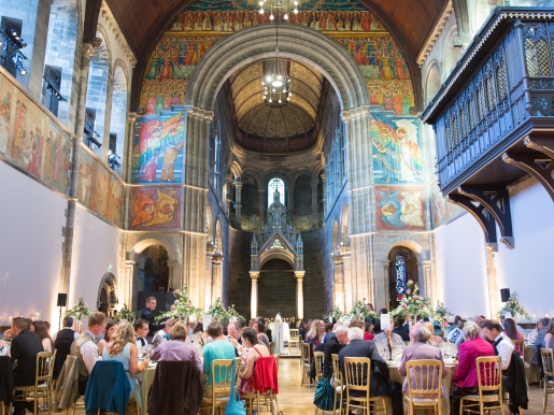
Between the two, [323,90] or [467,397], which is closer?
[467,397]

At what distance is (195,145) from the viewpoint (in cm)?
1870

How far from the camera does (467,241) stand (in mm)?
14430

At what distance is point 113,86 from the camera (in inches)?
704

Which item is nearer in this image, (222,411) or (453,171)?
(222,411)

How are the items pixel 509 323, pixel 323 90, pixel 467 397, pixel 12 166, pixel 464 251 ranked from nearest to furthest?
pixel 467 397
pixel 509 323
pixel 12 166
pixel 464 251
pixel 323 90

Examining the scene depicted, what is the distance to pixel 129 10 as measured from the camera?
17.0 meters

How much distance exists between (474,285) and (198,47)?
12.6 metres

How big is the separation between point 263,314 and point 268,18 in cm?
1623

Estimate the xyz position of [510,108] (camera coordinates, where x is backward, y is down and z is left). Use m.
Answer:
(-8.98, -1.69, -3.97)

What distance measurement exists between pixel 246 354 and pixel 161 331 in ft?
7.35

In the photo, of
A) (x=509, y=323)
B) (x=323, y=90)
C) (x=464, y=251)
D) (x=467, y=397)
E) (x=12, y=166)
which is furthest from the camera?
(x=323, y=90)

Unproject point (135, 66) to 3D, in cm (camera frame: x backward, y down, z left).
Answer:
(-1872, -500, 503)

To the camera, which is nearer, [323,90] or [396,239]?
[396,239]

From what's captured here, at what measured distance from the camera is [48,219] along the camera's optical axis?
11.9 m

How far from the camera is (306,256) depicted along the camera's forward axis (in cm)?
3058

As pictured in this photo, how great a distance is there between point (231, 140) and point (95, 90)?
46.8 feet

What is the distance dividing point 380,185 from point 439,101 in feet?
20.3

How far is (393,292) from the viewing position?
24.0 metres

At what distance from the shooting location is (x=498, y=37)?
9398mm

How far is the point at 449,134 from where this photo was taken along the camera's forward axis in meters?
12.3

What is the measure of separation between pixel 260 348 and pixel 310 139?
26.5m

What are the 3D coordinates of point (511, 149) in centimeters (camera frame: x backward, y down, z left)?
(-918, -100, -408)
